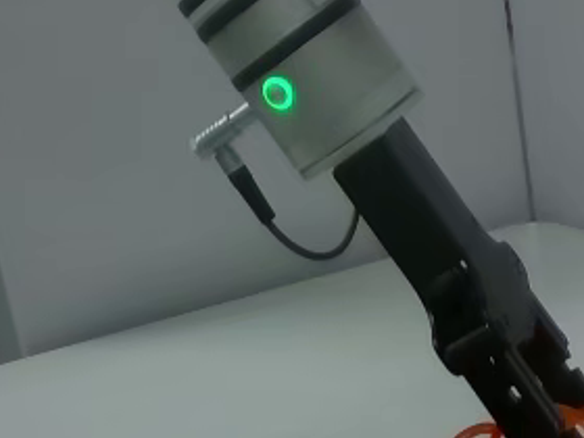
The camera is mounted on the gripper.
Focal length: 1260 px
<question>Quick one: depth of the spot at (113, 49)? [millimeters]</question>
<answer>839</answer>
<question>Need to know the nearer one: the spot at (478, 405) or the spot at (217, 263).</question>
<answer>spot at (478, 405)</answer>
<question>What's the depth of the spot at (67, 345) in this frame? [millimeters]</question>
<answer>864</answer>
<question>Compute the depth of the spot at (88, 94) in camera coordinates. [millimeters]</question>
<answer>839</answer>
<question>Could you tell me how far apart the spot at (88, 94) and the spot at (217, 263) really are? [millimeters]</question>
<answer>149</answer>
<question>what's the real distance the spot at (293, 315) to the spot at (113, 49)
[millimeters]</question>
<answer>214</answer>
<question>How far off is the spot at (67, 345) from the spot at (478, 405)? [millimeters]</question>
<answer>343</answer>
